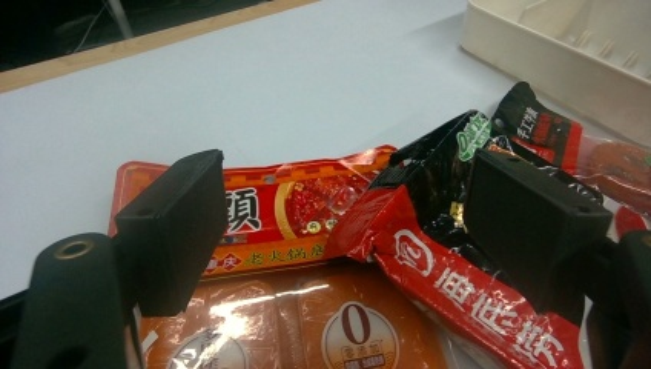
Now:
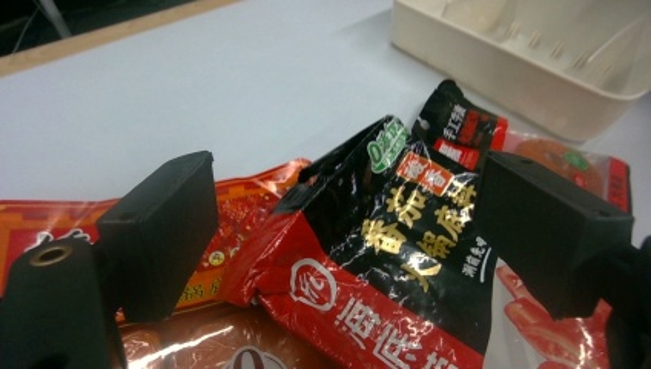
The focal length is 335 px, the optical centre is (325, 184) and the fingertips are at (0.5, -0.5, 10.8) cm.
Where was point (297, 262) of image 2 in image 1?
[399, 231]
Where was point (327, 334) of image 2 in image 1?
[431, 295]
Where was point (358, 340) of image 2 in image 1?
[457, 304]
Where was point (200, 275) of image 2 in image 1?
[300, 240]
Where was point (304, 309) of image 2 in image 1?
[410, 272]
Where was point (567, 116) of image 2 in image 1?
[643, 122]
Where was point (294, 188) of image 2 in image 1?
[387, 169]
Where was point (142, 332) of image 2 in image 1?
[258, 281]
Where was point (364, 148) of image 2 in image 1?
[454, 137]
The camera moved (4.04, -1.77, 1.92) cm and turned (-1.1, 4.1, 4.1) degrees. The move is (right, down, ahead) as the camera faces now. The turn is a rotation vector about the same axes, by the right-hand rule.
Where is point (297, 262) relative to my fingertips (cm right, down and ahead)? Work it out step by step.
Same point in image 1: (399, 231)
Lens distortion: small
Without the rotation = (399, 231) rotated by (1.1, -4.1, -4.1) degrees = (377, 219)
Shift in x = 377 − 297 = 80 px
Pixels from centre = 377 − 325 = 52 px
Depth = (focal length × move right − pixels from centre × move ahead) / shift = (335 × 4.04 − 52 × 1.92) / 80 = (1353.4 − 99.84) / 80 = 1253.56 / 80 = 15.7 cm
Right of the camera = (x − centre x) × depth / focal length = (297 − 325) × 15.7 / 335 = -1.3 cm
Down from the camera = (y − centre y) × depth / focal length = (262 − 184) × 15.7 / 335 = 3.7 cm
From the fingertips = (right, down, depth) − fingertips = (-1.3, 3.7, 15.7) − (0.5, -0.5, 10.8) = (-1.8, 4.2, 4.9) cm
Between the fingers? no
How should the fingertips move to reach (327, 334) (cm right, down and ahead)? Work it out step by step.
Same point in image 1: (431, 295)
Lens distortion: small
Without the rotation = (431, 295) rotated by (1.1, -4.1, -4.1) degrees = (412, 279)
Shift in x = 412 − 327 = 85 px
Pixels from centre = 412 − 325 = 87 px
Depth = (focal length × move right − pixels from centre × move ahead) / shift = (335 × 4.04 − 87 × 1.92) / 85 = (1353.4 − 167.04) / 85 = 1186.36 / 85 = 14.0 cm
Right of the camera = (x − centre x) × depth / focal length = (327 − 325) × 14.0 / 335 = 0.1 cm
Down from the camera = (y − centre y) × depth / focal length = (334 − 184) × 14.0 / 335 = 6.3 cm
From the fingertips = (right, down, depth) − fingertips = (0.1, 6.3, 14.0) − (0.5, -0.5, 10.8) = (-0.4, 6.8, 3.2) cm
Between the fingers? no
